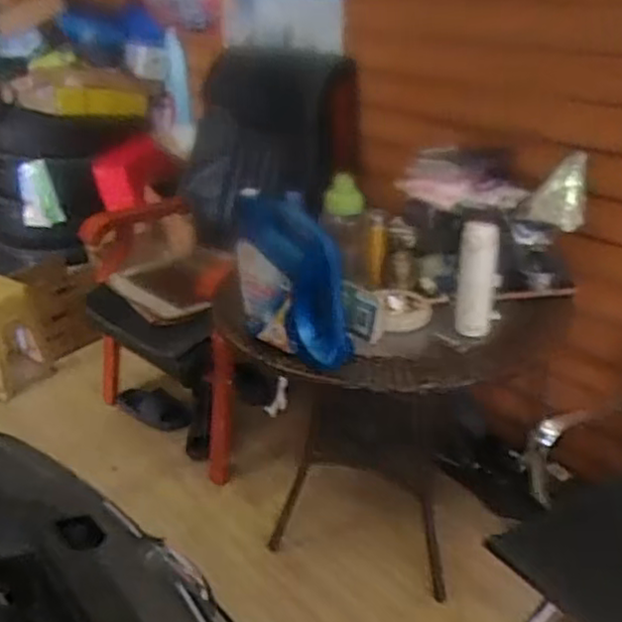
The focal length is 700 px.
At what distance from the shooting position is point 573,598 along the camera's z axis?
3.989 feet

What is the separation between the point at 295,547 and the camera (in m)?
1.881

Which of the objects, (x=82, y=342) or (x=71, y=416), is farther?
(x=82, y=342)

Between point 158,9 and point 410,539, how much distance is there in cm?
209.2

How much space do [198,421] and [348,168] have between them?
1.253m

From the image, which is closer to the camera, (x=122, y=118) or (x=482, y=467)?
(x=482, y=467)

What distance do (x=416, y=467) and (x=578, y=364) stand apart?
0.561m

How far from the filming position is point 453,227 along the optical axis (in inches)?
69.95

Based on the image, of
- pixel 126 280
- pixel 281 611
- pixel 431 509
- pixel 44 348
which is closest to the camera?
pixel 281 611

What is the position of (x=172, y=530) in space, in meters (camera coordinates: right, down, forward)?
(-0.370, 0.583, 1.874)

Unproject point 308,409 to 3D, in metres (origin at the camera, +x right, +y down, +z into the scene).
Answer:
(-0.009, 0.285, 2.043)

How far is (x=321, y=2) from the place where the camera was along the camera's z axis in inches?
81.00

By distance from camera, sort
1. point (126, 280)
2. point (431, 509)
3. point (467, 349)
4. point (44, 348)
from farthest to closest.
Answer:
point (44, 348)
point (126, 280)
point (431, 509)
point (467, 349)

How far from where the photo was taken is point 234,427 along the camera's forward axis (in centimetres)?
201.4

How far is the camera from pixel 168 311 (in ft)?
6.859

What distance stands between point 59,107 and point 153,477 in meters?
1.342

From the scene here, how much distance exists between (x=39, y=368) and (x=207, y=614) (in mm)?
2046

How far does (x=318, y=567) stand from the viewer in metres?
1.825

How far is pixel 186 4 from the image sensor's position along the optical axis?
2.513m

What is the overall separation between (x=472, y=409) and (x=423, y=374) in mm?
845

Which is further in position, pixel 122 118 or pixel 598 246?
pixel 122 118

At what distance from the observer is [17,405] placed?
2354mm

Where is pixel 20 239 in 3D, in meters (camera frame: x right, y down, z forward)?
(-1.135, -0.279, 2.731)
